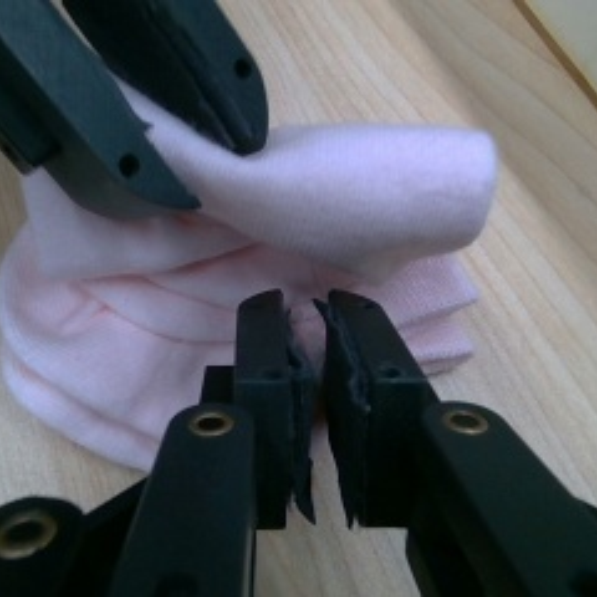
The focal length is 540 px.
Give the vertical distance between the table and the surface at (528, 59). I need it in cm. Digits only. 0.0
